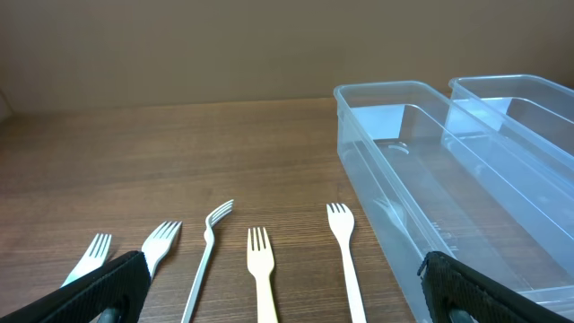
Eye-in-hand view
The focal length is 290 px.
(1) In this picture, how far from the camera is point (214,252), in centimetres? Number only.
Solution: 30.1
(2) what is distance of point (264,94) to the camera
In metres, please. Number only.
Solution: 0.615
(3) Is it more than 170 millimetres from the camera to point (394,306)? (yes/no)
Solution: yes
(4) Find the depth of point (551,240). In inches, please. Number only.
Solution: 11.3
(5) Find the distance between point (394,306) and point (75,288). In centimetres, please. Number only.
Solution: 25.0
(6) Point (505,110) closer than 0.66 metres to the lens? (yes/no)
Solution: yes
